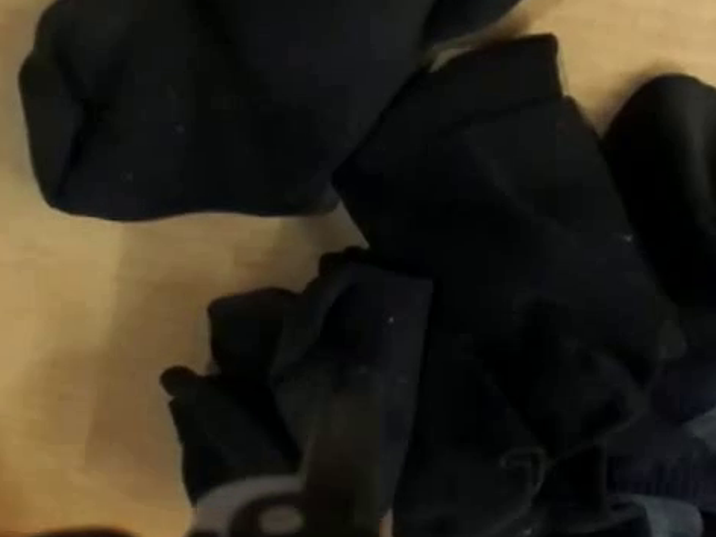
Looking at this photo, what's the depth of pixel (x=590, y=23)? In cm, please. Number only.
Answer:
30.2
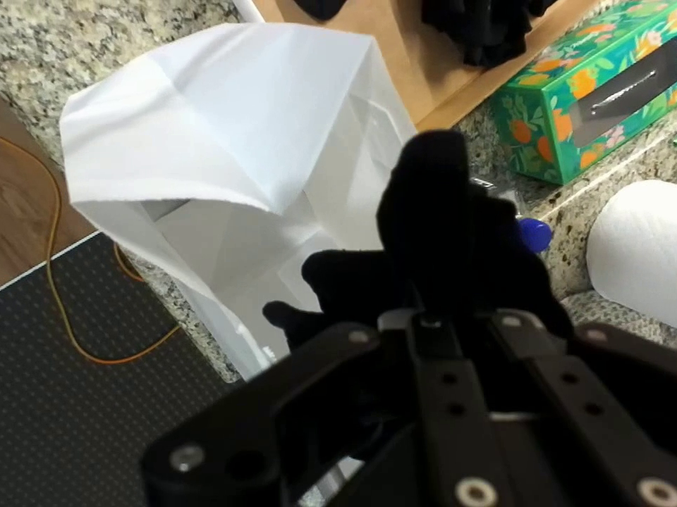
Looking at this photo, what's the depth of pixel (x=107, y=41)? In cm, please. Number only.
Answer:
43.6
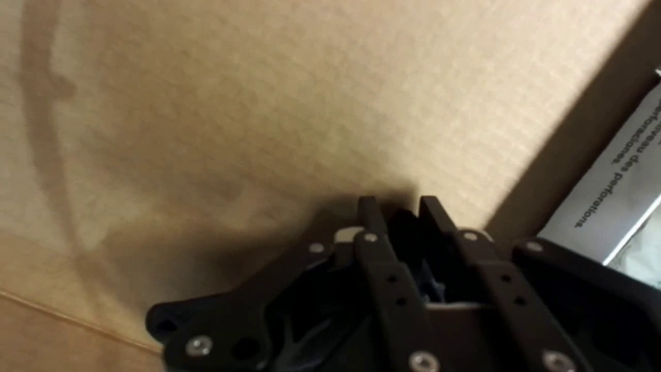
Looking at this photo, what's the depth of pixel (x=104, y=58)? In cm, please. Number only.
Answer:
14.7
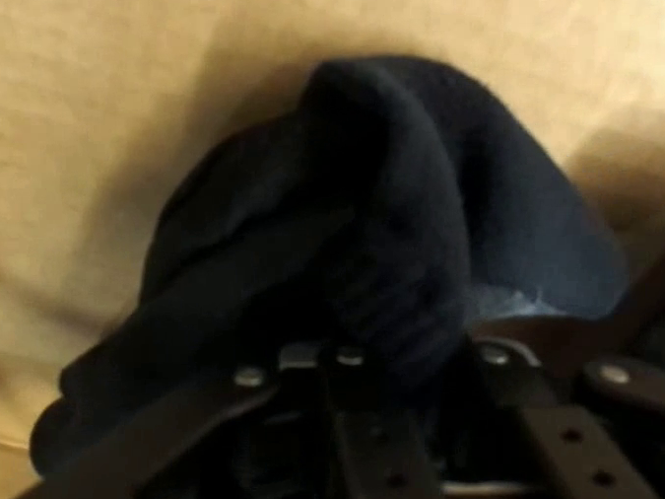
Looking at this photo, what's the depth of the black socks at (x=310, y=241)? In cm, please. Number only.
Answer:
13.3
